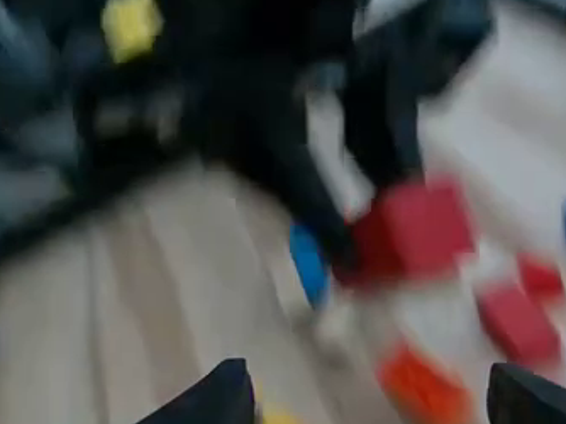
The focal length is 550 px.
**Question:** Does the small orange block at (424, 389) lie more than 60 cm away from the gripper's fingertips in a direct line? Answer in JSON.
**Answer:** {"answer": false}

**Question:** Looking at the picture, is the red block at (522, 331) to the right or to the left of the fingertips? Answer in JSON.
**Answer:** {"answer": "right"}

